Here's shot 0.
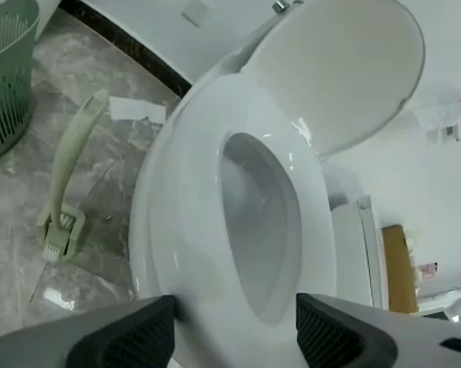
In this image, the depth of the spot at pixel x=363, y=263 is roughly 67 cm.
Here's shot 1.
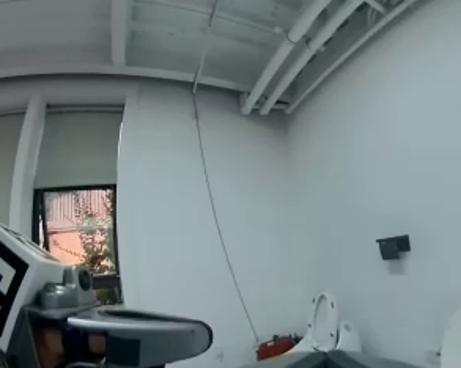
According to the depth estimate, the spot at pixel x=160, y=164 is 218 cm from the camera.
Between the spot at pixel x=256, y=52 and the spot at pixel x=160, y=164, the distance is 135 cm.
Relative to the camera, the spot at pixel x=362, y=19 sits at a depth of 159 cm.
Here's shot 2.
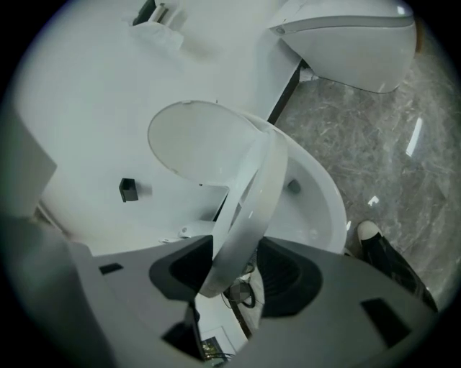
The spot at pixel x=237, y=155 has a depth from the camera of 48 cm.
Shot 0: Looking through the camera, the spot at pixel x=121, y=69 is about 69 cm away.
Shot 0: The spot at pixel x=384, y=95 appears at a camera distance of 35 cm.
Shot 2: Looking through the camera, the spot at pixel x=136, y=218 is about 98 cm away.
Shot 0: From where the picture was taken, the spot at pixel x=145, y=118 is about 69 cm away.
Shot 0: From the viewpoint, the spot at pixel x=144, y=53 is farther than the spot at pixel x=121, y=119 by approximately 10 cm.
